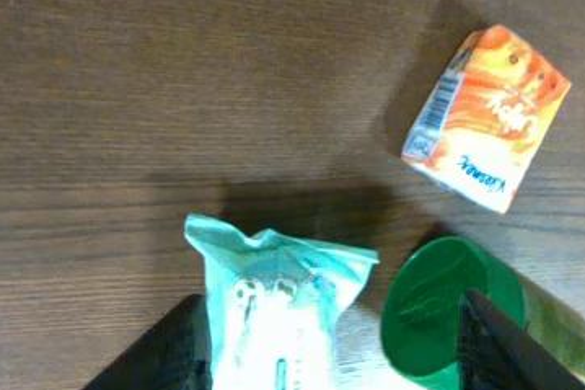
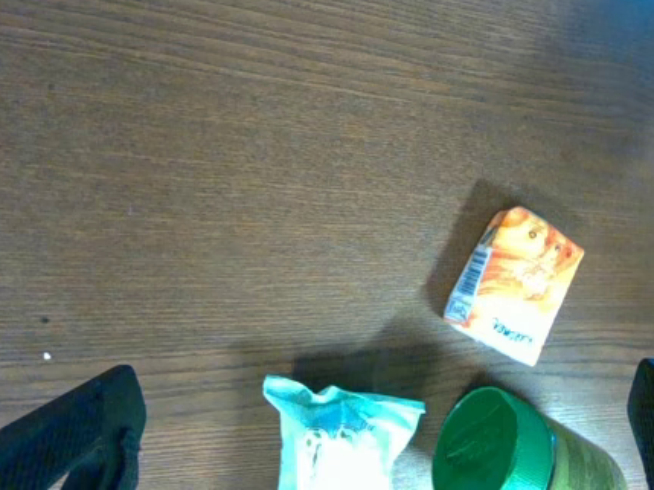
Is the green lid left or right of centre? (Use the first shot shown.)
right
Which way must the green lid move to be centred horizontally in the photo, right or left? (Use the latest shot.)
left
